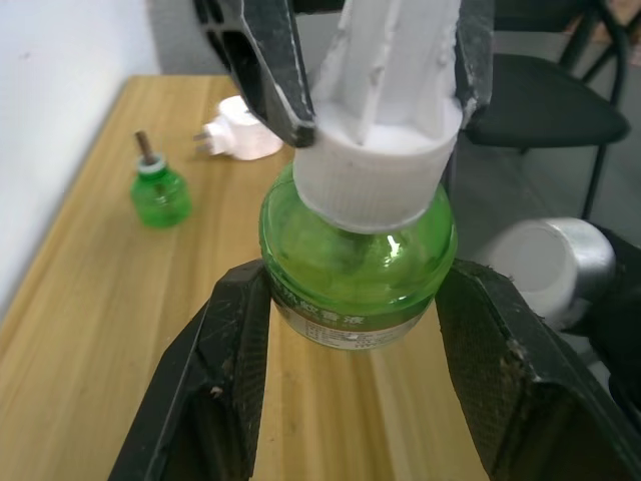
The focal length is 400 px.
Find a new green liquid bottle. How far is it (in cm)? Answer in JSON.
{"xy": [353, 291], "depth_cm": 7.2}
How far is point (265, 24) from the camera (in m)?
0.07
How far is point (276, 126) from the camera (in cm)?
7.0
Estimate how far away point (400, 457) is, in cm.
21.2
